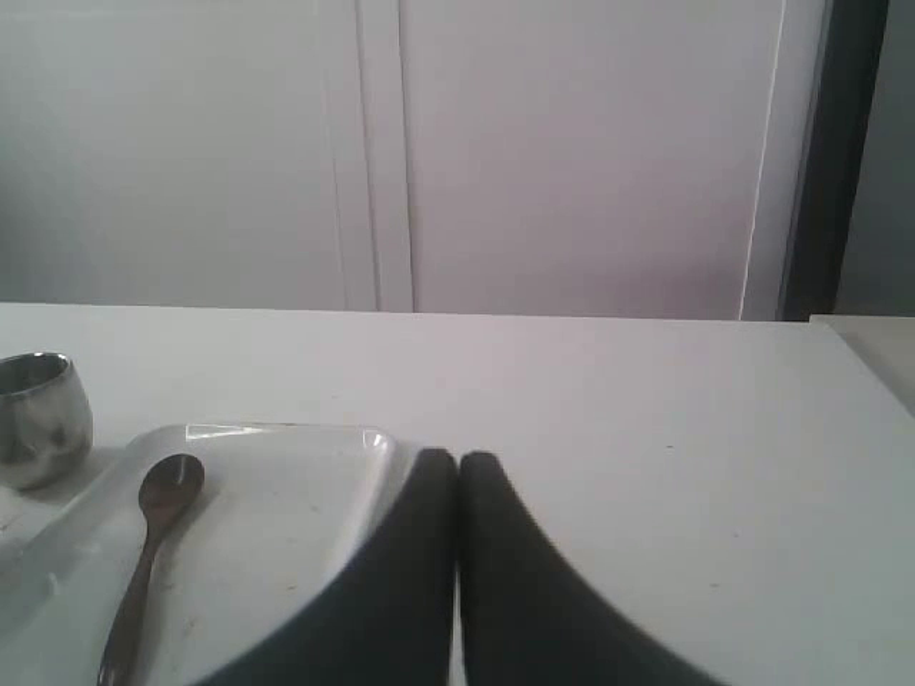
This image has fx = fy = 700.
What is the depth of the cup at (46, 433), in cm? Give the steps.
Real size ≈ 9.4 cm
Edge pixels: (46, 353), (46, 483)
Size in pixels = 483 - 353 = 130 px
Distance = focal length × real size / size in pixels = 700 × 9.4 / 130 = 50.6 cm
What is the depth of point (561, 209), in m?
1.012
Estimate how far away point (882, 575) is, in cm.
38.7
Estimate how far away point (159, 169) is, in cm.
108.9
